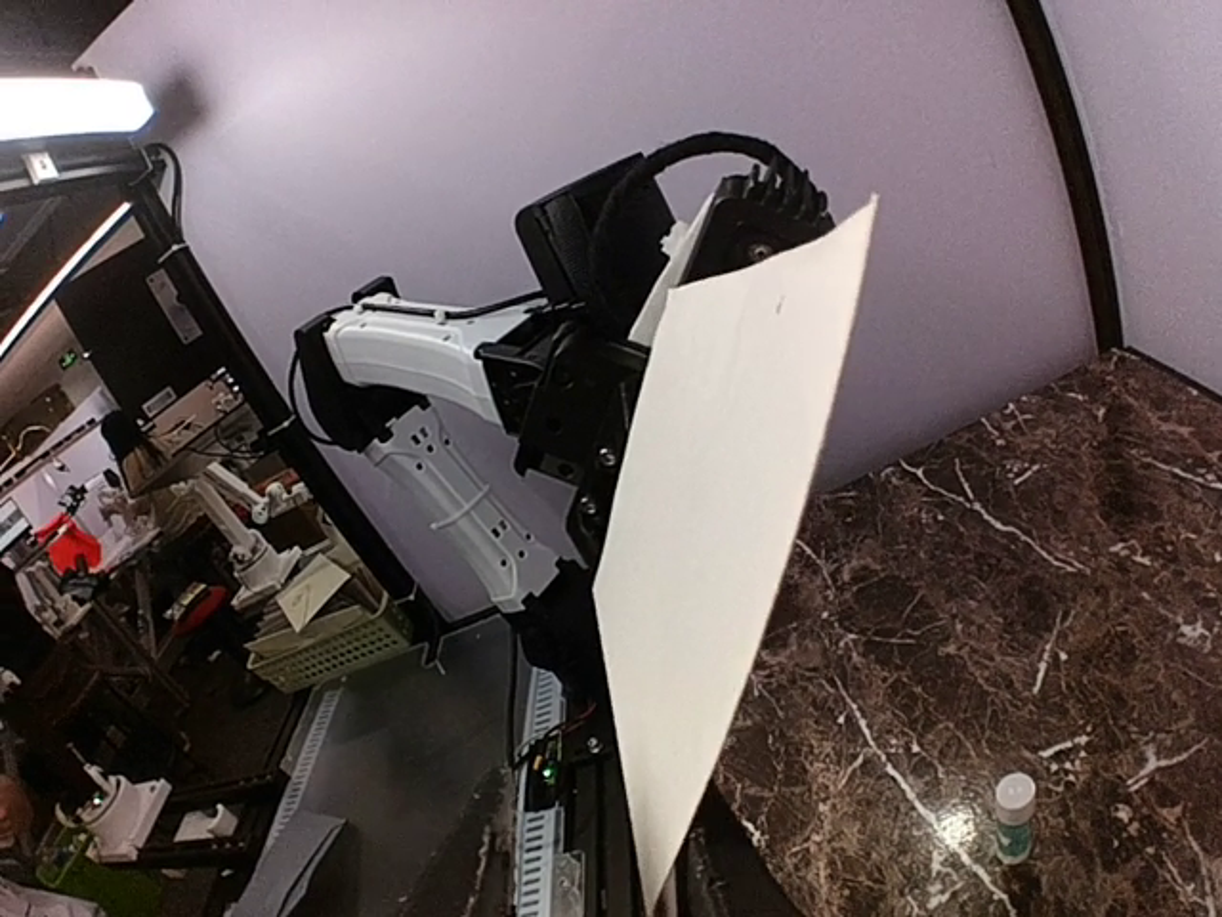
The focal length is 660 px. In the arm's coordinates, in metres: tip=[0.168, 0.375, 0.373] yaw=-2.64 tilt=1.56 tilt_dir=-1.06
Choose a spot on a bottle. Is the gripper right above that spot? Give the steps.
Bottle: at (1016, 788)
Going straight down, the gripper lands: below the picture
Gap right in the picture ≈ 0.125 m
Gap up in the picture ≈ 0.108 m
Picture right, in the arm's axes = (cos(yaw), sin(yaw)) = (cos(-2.64), sin(-2.64)) = (-0.877, -0.481)
Picture up, in the arm's axes = (-sin(yaw), cos(yaw)) = (0.481, -0.877)
Move = gap right · picture right + gap up · picture up = 0.125 · (-0.877, -0.481) + 0.108 · (0.481, -0.877) = (-0.058, -0.155) m
Target = tip + move = (0.168, 0.375) + (-0.058, -0.155) = (0.110, 0.220) m
Length of the move = √((-0.058)² + (-0.155)²) = 0.165 m
Lined up (within 0.02 m)? 0.165 ≥ 0.02, so no
